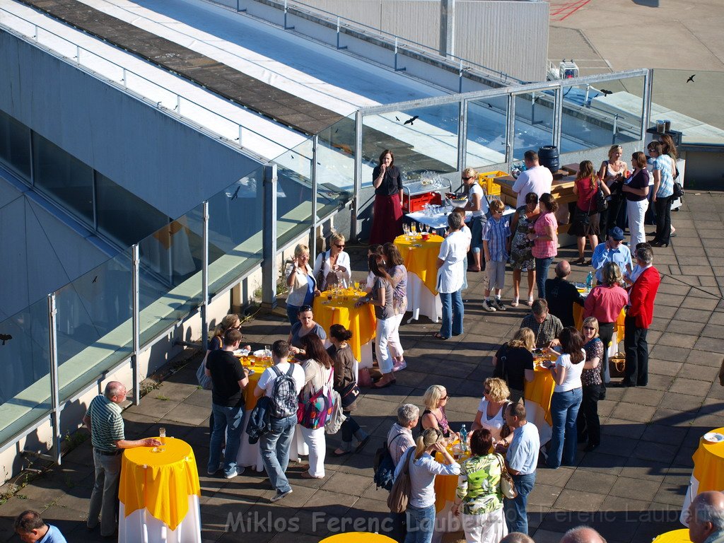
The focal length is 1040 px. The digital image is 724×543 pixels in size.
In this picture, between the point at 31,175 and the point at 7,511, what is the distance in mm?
13650

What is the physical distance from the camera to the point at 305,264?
1262 centimetres

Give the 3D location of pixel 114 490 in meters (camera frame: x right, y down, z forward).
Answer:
(-2.26, 2.00, 9.53)

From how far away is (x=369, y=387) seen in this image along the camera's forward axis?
12.3 metres

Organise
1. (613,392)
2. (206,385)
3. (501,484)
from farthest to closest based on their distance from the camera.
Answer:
(613,392), (206,385), (501,484)

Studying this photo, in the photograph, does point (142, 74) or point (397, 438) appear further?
point (142, 74)

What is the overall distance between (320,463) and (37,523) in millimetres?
3264

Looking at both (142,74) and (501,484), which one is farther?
(142,74)

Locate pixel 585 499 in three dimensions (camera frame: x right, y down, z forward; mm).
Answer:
(2148, 2196, 10039)

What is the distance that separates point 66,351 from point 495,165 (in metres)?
8.94

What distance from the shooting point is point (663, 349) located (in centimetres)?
1323

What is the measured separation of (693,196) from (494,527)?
12495 mm

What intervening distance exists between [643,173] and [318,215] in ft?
15.9

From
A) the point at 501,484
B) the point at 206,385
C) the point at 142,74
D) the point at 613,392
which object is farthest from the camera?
the point at 142,74

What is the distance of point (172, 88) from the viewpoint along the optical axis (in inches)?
797

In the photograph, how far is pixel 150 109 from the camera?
18359 mm

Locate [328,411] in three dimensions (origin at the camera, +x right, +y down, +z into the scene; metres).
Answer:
(-0.33, 1.37, 10.21)

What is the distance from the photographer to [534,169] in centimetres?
1513

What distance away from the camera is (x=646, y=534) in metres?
9.56

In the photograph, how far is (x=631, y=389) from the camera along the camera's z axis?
12.2 meters

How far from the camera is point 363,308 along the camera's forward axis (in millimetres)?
12305

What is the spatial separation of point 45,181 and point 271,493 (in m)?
13.7

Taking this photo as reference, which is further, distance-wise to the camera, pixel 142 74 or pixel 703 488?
pixel 142 74
